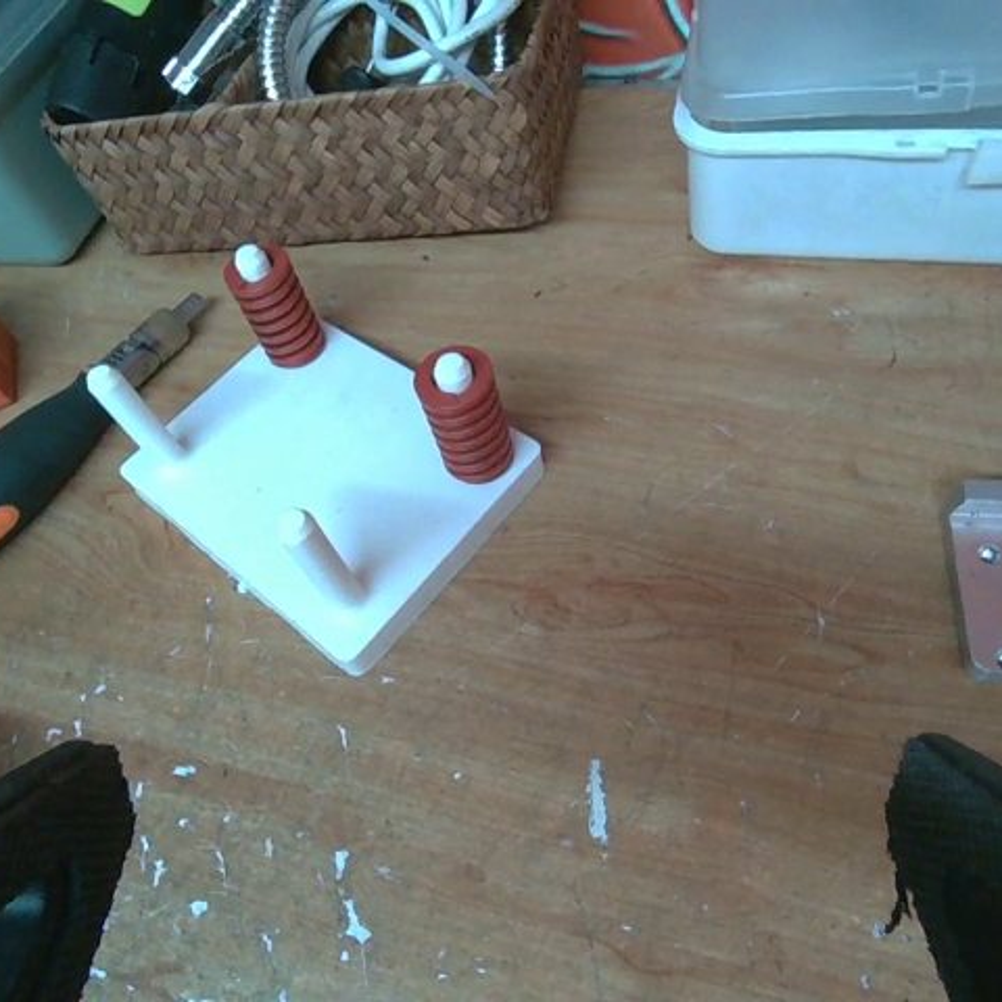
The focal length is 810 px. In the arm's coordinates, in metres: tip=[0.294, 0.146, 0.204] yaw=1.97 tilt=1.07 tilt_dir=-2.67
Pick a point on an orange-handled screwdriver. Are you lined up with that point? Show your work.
Orange-handled screwdriver: at (38, 470)
Going straight down, the gripper lands at: (603, 946)
Gap right in the image ≈ -0.244 m
Gap up in the image ≈ 0.191 m
Image right, in the arm's axes = (cos(yaw), sin(yaw)) = (cos(1.97), sin(1.97)) = (-0.389, 0.921)
Image up, in the arm's axes = (-sin(yaw), cos(yaw)) = (-0.921, -0.389)
Move = gap right · image right + gap up · image up = -0.244 · (-0.389, 0.921) + 0.191 · (-0.921, -0.389) = (-0.081, -0.299) m
Target = tip + move = (0.294, 0.146) + (-0.081, -0.299) = (0.213, -0.153) m
Distance to move = √((-0.081)² + (-0.299)²) = 0.310 m
Lined up (within 0.02 m)? 0.310 ≥ 0.02, so no
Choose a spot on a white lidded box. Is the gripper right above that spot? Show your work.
White lidded box: at (925, 126)
Going straight down, the gripper lands at: (603, 946)
Gap right in the image ≈ 0.151 m
Gap up in the image ≈ 0.276 m
Image right, in the arm's axes = (cos(yaw), sin(yaw)) = (cos(1.97), sin(1.97)) = (-0.389, 0.921)
Image up, in the arm's axes = (-sin(yaw), cos(yaw)) = (-0.921, -0.389)
Move = gap right · image right + gap up · image up = 0.151 · (-0.389, 0.921) + 0.276 · (-0.921, -0.389) = (-0.313, 0.032) m
Target = tip + move = (0.294, 0.146) + (-0.313, 0.032) = (-0.019, 0.178) m
Distance to move = √((-0.313)² + 0.032²) = 0.315 m
Lined up (within 0.02 m)? 0.315 ≥ 0.02, so no
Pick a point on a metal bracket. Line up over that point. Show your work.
Metal bracket: at (998, 566)
Going straight down, the gripper lands at: (603, 946)
Gap right in the image ≈ 0.150 m
Gap up in the image ≈ 0.116 m
Image right, in the arm's axes = (cos(yaw), sin(yaw)) = (cos(1.97), sin(1.97)) = (-0.389, 0.921)
Image up, in the arm's axes = (-sin(yaw), cos(yaw)) = (-0.921, -0.389)
Move = gap right · image right + gap up · image up = 0.150 · (-0.389, 0.921) + 0.116 · (-0.921, -0.389) = (-0.165, 0.093) m
Target = tip + move = (0.294, 0.146) + (-0.165, 0.093) = (0.129, 0.239) m
Distance to move = √((-0.165)² + 0.093²) = 0.189 m
Already lined up (within 0.02 m)? 0.189 ≥ 0.02, so no
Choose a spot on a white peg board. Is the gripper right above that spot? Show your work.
White peg board: at (343, 491)
Going straight down, the gripper lands at: (603, 946)
Gap right in the image ≈ -0.098 m
Gap up in the image ≈ 0.169 m
Image right, in the arm's axes = (cos(yaw), sin(yaw)) = (cos(1.97), sin(1.97)) = (-0.389, 0.921)
Image up, in the arm's axes = (-sin(yaw), cos(yaw)) = (-0.921, -0.389)
Move = gap right · image right + gap up · image up = -0.098 · (-0.389, 0.921) + 0.169 · (-0.921, -0.389) = (-0.118, -0.156) m
Target = tip + move = (0.294, 0.146) + (-0.118, -0.156) = (0.176, -0.010) m
Distance to move = √((-0.118)² + (-0.156)²) = 0.196 m
Lined up (within 0.02 m)? 0.196 ≥ 0.02, so no
